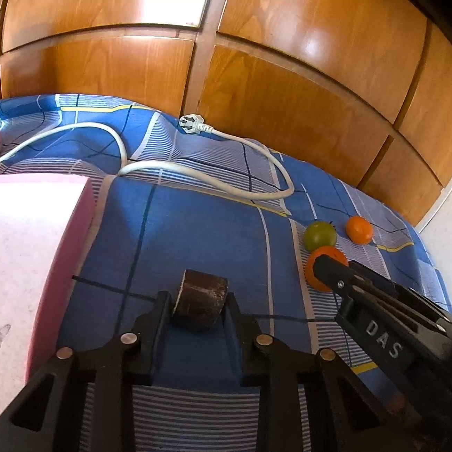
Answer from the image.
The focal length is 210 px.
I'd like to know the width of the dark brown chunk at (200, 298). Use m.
0.024 meters.
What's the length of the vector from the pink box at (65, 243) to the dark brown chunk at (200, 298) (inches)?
3.0 inches.
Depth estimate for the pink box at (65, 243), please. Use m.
0.096 meters.
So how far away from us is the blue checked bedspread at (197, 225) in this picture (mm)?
160 millimeters.
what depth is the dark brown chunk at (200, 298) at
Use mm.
104 millimeters.
